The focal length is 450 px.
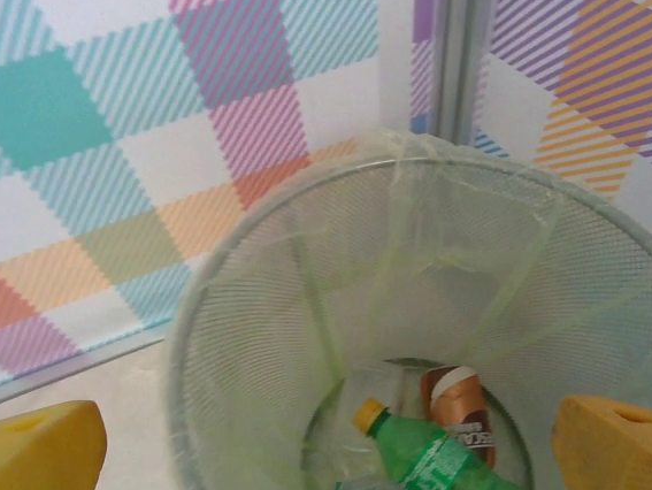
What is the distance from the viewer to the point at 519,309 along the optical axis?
0.342 m

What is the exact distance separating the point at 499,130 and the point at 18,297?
0.548 meters

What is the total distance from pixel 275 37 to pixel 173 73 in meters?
0.094

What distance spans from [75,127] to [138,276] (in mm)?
203

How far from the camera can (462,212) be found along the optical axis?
31.2 cm

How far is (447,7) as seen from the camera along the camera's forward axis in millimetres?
424

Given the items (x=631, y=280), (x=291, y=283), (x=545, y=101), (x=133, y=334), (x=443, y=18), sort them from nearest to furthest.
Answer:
1. (x=631, y=280)
2. (x=291, y=283)
3. (x=545, y=101)
4. (x=443, y=18)
5. (x=133, y=334)

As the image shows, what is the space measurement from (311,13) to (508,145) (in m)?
0.235

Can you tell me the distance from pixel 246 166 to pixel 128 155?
0.118 meters

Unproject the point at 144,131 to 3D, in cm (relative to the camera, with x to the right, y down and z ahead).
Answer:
(-16.7, -10.4, 41.4)

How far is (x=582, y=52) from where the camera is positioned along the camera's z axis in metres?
0.341

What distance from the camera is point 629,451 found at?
0.236 feet

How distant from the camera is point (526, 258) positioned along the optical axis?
309 mm

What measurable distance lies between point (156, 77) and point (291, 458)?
355 mm

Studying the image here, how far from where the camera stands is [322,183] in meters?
0.300

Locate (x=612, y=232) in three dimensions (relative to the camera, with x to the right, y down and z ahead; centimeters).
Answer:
(15.9, -0.7, 25.2)

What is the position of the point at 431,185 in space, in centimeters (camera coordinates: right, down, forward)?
(7.1, -4.0, 30.5)

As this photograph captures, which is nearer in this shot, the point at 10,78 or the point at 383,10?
the point at 10,78

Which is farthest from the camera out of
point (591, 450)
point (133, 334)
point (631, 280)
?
point (133, 334)

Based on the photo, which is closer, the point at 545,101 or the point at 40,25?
the point at 40,25

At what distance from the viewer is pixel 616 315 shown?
0.260 meters

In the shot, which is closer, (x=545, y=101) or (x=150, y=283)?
(x=545, y=101)

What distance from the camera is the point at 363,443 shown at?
1.412ft
